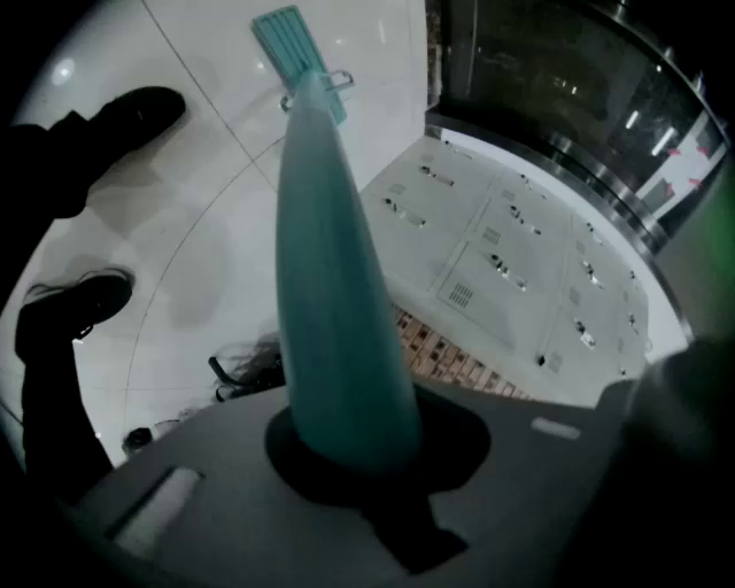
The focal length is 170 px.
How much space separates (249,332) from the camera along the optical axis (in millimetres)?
626

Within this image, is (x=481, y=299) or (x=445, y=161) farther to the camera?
(x=445, y=161)

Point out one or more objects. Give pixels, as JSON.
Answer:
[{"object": "teal handle", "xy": [334, 298]}]

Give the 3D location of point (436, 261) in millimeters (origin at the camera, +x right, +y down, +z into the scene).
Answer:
(239, -111, 573)

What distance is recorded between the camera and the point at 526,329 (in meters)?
0.457

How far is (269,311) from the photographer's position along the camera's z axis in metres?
0.665

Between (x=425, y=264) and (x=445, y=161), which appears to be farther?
(x=445, y=161)

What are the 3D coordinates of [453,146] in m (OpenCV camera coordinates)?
(0.473, -0.819, 0.737)

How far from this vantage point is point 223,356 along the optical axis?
1.823 ft

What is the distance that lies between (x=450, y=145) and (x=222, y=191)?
1088 millimetres

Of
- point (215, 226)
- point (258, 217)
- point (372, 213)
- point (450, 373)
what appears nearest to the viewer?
point (215, 226)

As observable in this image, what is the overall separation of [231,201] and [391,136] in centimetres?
70.9

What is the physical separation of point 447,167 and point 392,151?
0.279m

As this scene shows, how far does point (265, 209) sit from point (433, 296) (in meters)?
0.576

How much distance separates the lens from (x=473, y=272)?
0.540 m

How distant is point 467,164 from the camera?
0.688 meters

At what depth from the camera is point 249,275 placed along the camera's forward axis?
19.74 inches

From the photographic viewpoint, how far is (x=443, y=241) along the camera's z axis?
58.9 cm
